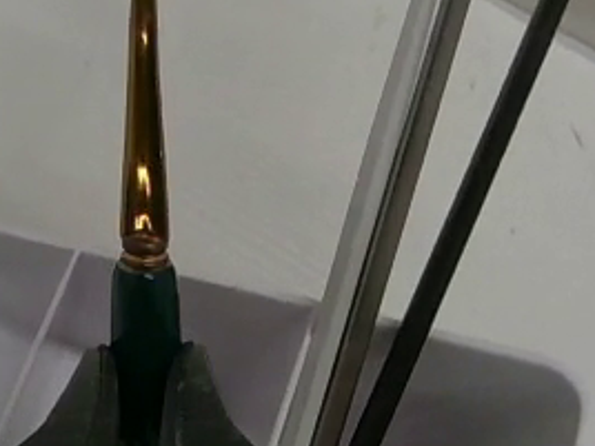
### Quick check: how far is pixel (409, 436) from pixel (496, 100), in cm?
13.1

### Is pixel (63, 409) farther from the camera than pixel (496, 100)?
No.

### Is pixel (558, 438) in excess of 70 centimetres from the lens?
No.

